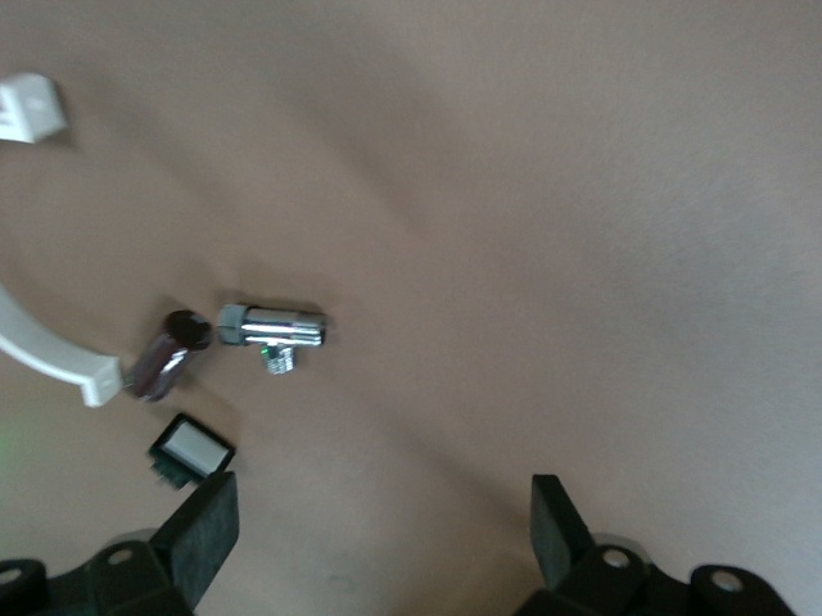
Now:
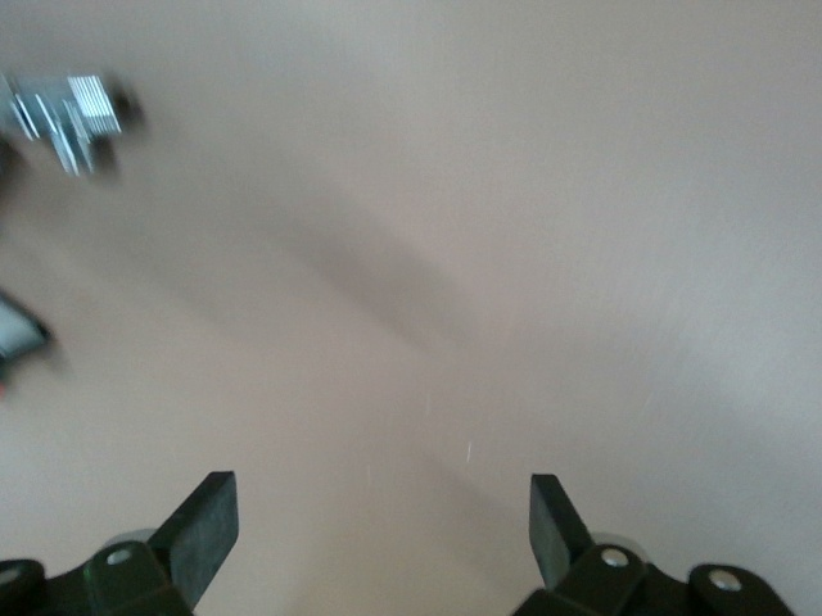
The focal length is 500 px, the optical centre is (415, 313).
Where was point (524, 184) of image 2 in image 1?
[639, 422]
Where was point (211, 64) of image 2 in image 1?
[401, 309]
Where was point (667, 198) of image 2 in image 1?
[745, 445]
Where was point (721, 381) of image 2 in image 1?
[745, 545]
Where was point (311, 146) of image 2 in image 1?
[475, 374]
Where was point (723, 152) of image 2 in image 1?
[798, 426]
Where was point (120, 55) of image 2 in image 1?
[322, 290]
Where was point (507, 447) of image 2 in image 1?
hidden
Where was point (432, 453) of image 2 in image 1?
[522, 553]
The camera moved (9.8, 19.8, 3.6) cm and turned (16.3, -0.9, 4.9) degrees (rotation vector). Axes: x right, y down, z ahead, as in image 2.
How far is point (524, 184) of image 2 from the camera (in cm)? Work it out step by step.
Match in image 1: (639, 422)
Lens distortion: small
With the camera's turn undone = (639, 422) rotated by (-16.3, 0.9, -4.9) degrees = (689, 563)
Disparity in y = 563 - 184 = 379 px
Pixels from centre = 563 - 313 = 250 px
Depth = (focal length * move down - pixels from centre * move ahead) / disparity = (500 * 19.8 - 250 * 3.6) / 379 = (9900 - 900) / 379 = 9000 / 379 = 23.7 cm
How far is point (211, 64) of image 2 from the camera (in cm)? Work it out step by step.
Match in image 1: (401, 309)
Lens distortion: small
With the camera's turn undone = (401, 309) rotated by (-16.3, 0.9, -4.9) degrees = (414, 456)
Disparity in y = 456 - 64 = 392 px
Pixels from centre = 456 - 313 = 143 px
Depth = (focal length * move down - pixels from centre * move ahead) / disparity = (500 * 19.8 - 143 * 3.6) / 392 = (9900 - 514.8) / 392 = 9385.2 / 392 = 23.9 cm
